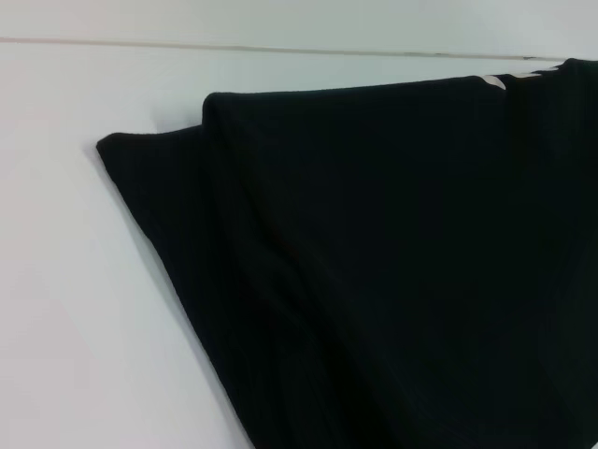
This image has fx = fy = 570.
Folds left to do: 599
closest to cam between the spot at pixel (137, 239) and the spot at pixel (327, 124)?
the spot at pixel (137, 239)
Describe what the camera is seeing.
A piece of black fabric, folded or layered over itself, lies on a smooth white surface and fills much of the right side of the view. A thin line runs across the white surface near the top, and a couple of small pale patches show at the fabric's upper right edge.
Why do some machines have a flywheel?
A flywheel stores rotational energy and helps keep the machine's speed steady.
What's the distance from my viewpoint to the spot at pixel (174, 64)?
32.4 cm
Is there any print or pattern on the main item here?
No, it looks plain
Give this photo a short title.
Black cloth on a white surface
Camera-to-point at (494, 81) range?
43.1 cm
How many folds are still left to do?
599 folds
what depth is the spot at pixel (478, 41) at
48.8 cm
